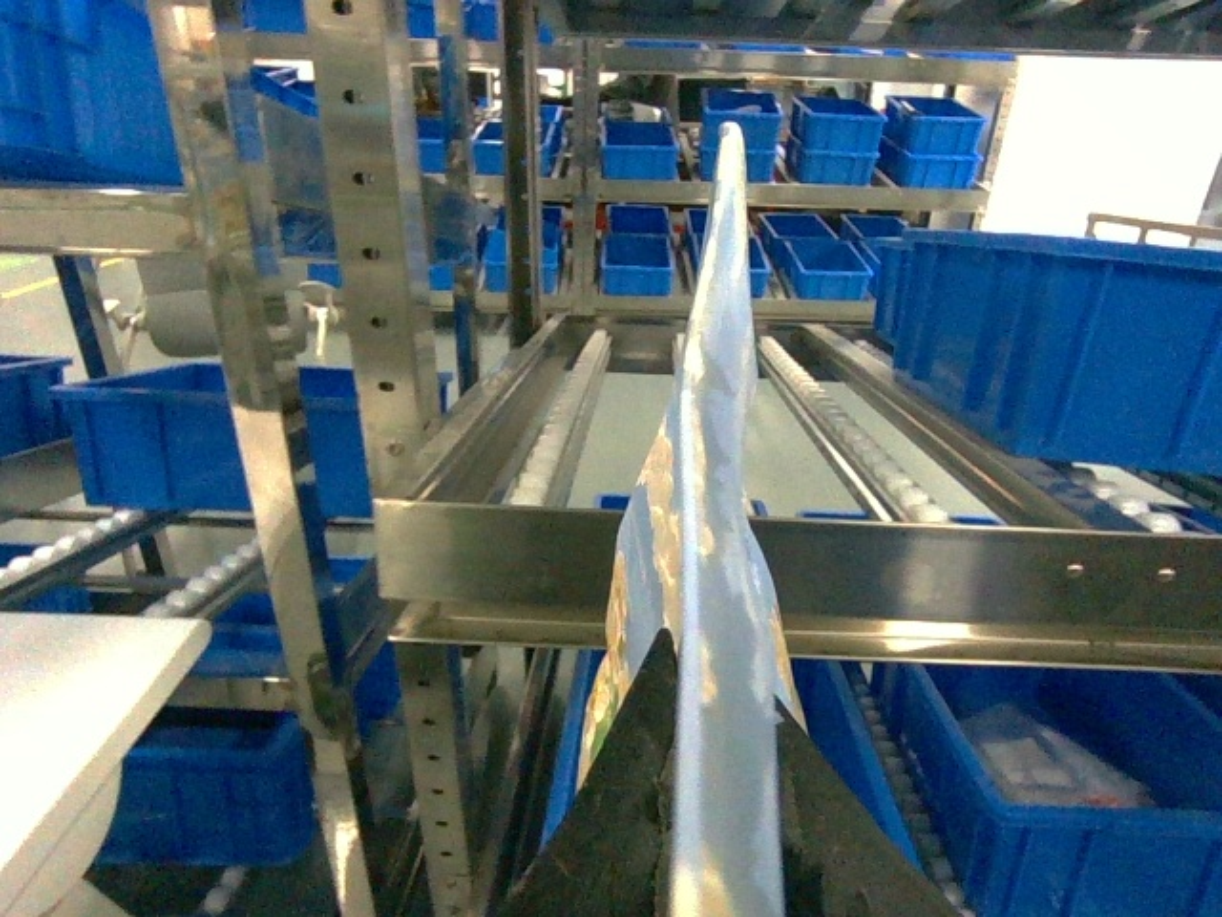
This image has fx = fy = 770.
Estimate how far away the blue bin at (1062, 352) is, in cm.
60.2
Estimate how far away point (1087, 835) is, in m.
0.793
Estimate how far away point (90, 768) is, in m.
0.516
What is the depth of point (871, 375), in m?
0.988
